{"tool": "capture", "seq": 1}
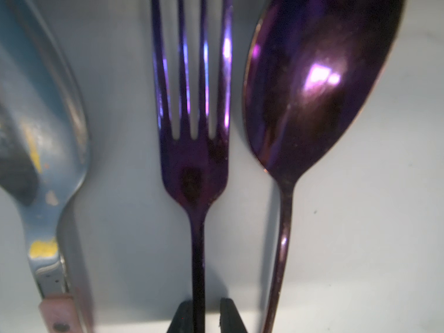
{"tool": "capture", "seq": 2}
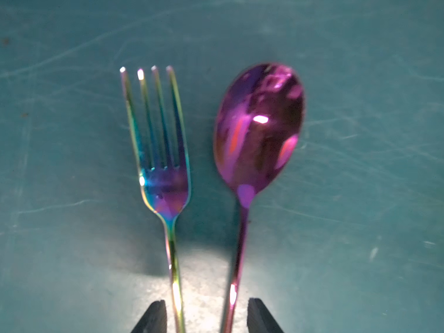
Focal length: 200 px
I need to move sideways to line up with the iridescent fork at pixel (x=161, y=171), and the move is 2.3 cm left.
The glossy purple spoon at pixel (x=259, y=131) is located 7.4 cm from the end effector's fingertips.
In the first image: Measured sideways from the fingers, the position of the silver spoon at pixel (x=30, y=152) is 5.6 cm left.
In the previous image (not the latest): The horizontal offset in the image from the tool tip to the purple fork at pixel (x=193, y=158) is 0.6 cm left.
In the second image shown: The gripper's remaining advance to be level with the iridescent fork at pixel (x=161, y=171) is 2.5 cm.
